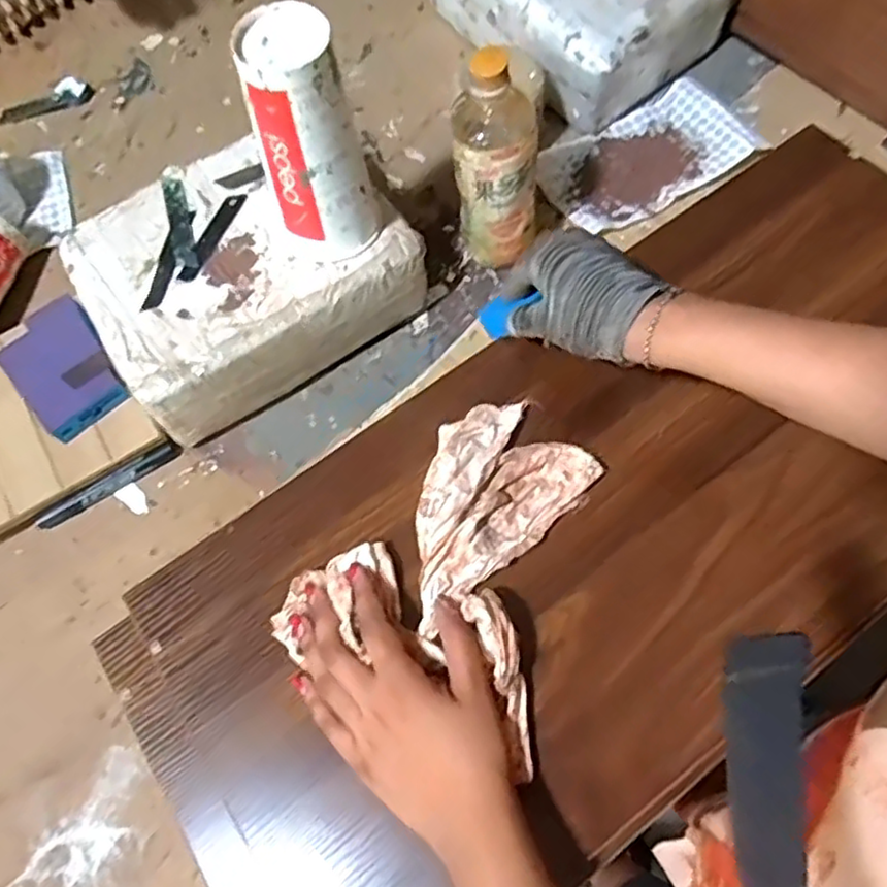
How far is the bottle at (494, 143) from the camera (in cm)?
62.0
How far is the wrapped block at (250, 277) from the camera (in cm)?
65.0
